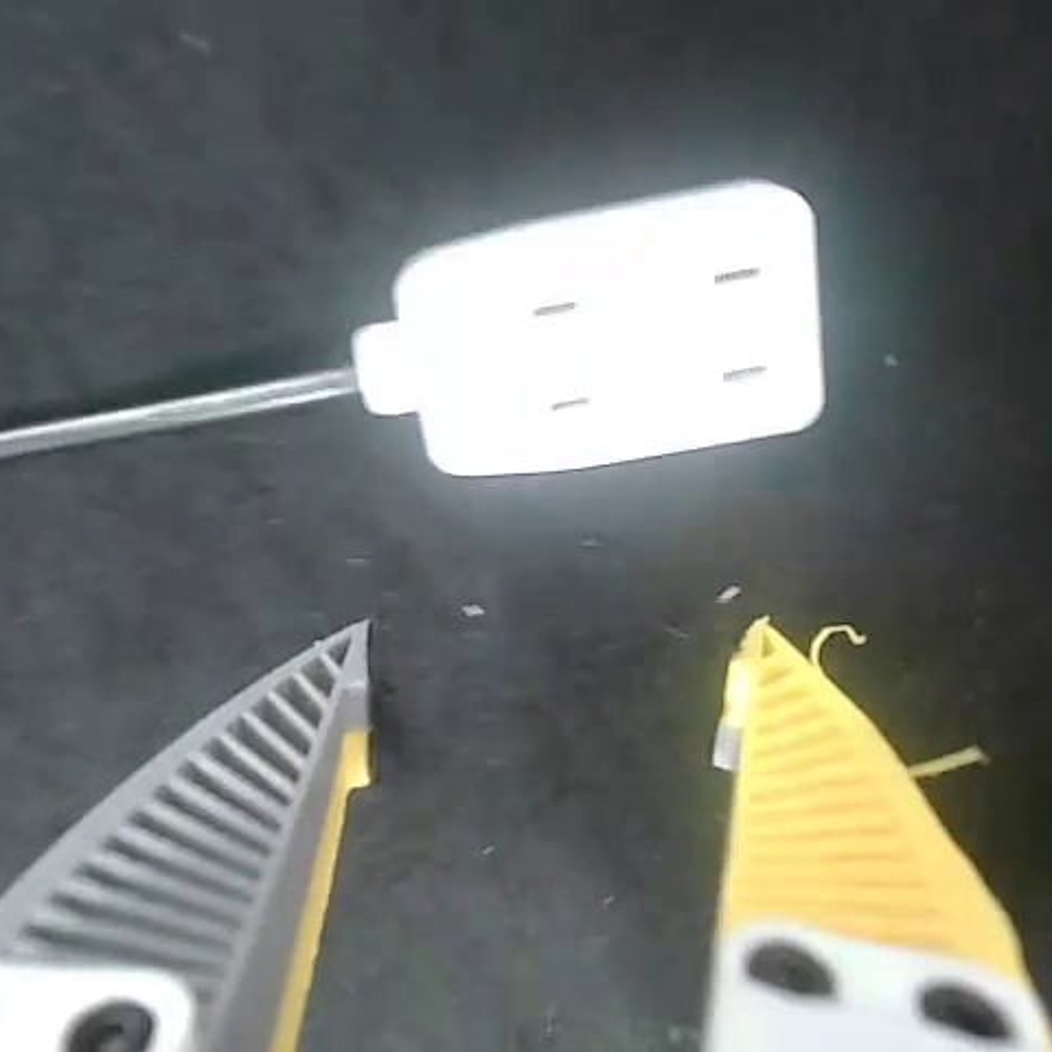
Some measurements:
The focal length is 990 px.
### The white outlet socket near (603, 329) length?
That's around 6.0 centimetres.

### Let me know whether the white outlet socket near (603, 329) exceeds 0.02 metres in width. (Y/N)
Y.

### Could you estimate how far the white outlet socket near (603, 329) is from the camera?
12.1 centimetres from the camera.

